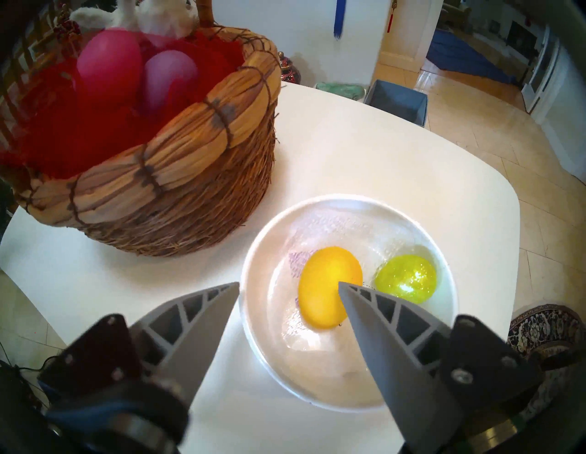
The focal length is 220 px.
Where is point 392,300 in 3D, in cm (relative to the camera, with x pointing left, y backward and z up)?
(-4.7, -9.7, -3.4)

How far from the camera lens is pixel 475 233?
0.689 feet

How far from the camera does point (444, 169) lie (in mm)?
255

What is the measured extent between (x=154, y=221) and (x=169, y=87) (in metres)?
0.083

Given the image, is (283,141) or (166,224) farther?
(283,141)

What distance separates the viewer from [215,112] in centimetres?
10.7

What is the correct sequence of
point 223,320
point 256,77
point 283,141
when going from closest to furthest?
point 223,320, point 256,77, point 283,141

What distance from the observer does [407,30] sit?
1.761 meters

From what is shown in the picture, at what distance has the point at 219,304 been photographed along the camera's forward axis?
9.2cm

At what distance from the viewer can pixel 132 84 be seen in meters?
0.112

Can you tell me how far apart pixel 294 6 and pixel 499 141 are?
1.855 metres

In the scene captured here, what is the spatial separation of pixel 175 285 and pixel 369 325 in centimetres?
16.4

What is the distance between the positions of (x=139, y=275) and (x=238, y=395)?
0.134 metres

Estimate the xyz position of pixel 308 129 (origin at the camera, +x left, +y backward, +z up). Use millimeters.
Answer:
(-26, -292, 128)

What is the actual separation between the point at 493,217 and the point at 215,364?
1.037ft

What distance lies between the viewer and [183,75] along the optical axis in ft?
0.420

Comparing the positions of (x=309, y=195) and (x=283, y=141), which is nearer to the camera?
(x=309, y=195)

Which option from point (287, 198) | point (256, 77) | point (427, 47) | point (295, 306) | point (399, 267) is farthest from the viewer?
point (427, 47)

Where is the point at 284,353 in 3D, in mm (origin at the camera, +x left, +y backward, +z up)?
(3, -146, -88)

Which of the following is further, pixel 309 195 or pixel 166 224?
pixel 309 195

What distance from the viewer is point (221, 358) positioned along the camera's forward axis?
158mm

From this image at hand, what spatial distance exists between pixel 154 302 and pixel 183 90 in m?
0.166

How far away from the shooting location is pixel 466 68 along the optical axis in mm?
2219
